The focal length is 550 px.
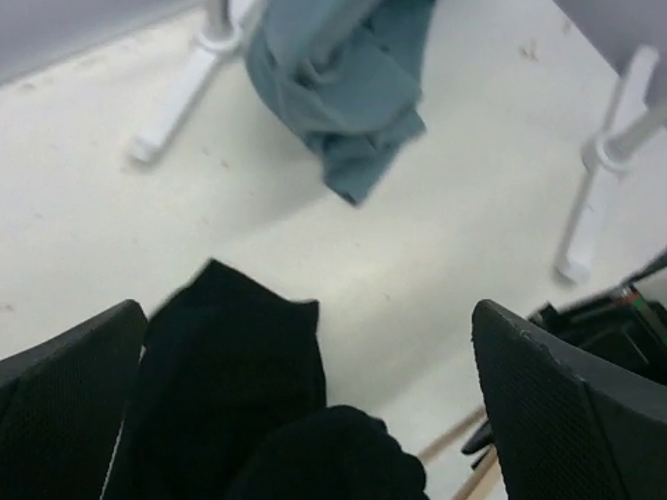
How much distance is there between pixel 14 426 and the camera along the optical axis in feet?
0.301

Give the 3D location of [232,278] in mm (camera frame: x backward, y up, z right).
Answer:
(-564, -30, -104)

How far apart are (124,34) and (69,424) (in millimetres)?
655

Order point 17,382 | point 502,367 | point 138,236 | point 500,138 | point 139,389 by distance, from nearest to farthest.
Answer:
point 17,382 < point 502,367 < point 139,389 < point 138,236 < point 500,138

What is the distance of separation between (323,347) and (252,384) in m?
0.099

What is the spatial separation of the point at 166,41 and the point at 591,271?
0.579 m

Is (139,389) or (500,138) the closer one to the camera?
(139,389)

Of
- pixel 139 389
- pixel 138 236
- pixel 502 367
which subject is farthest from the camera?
pixel 138 236

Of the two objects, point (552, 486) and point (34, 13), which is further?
point (34, 13)

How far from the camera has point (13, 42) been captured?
2.005 feet

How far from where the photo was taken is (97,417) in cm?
12.6

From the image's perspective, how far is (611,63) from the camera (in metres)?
0.773

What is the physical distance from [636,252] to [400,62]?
368 millimetres

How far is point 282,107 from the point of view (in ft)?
1.480

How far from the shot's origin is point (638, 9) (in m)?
0.734

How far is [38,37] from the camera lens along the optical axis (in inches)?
24.48

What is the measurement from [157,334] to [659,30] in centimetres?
73.9

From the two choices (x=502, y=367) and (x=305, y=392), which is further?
(x=305, y=392)

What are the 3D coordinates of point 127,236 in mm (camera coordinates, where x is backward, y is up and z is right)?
(-573, 14, -217)

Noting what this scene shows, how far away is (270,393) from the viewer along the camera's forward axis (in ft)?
1.611

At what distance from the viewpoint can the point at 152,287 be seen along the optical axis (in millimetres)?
559

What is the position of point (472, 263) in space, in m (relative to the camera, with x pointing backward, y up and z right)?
(-0.621, -0.015, 0.158)

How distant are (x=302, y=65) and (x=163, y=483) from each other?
0.351 meters
